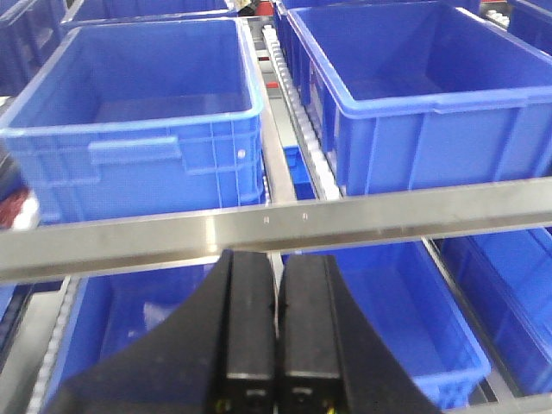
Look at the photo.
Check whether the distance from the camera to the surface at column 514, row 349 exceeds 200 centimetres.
no

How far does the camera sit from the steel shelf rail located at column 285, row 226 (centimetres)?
62.5 centimetres from the camera.

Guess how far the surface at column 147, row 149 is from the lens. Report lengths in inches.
I'd estimate 20.3 inches.

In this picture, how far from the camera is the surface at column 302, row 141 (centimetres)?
81.3 centimetres.

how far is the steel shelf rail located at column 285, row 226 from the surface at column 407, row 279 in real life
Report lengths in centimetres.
Around 64.3 centimetres.

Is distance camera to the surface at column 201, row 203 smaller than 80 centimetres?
yes

